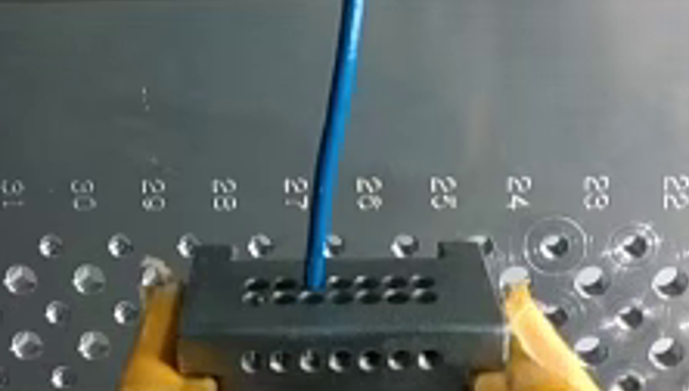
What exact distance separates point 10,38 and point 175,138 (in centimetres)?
5.1

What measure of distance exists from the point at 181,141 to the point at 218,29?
1.27 inches

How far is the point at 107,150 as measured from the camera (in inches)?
10.08

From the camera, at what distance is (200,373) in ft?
0.398

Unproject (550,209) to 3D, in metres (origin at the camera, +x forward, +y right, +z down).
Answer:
(0.251, 0.055, 0.004)

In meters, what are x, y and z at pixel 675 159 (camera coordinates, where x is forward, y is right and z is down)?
(0.245, 0.086, -0.009)

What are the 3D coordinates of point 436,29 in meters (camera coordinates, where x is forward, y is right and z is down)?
(0.242, 0.024, -0.043)

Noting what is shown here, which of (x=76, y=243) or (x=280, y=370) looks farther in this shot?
(x=76, y=243)

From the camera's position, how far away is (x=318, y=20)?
0.798 ft

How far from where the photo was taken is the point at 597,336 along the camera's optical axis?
258 millimetres

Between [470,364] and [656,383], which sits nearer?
[470,364]

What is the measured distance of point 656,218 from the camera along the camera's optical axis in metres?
0.249

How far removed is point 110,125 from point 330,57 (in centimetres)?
6.4

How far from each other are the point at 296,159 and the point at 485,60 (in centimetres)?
5.7

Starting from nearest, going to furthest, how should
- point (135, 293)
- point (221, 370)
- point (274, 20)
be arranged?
point (221, 370) < point (274, 20) < point (135, 293)

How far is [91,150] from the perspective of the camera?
0.841 feet

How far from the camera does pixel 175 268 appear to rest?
264 millimetres

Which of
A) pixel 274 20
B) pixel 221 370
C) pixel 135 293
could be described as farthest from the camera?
pixel 135 293

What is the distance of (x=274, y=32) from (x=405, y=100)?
0.039 m

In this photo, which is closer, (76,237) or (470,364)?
(470,364)

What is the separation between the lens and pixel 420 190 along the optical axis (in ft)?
0.828

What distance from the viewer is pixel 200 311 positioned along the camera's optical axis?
12.3 cm

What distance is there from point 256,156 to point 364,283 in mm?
130
